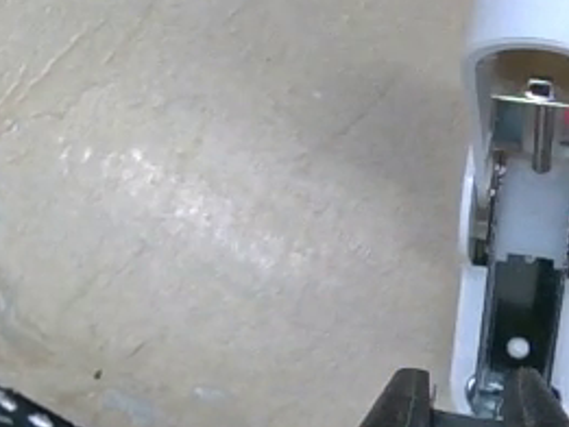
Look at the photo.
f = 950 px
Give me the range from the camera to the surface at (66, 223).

Maybe 0.224 m.

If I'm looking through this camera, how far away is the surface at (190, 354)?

The camera is 0.219 m from the surface at (190, 354).

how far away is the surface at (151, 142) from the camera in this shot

0.214 m, roughly.

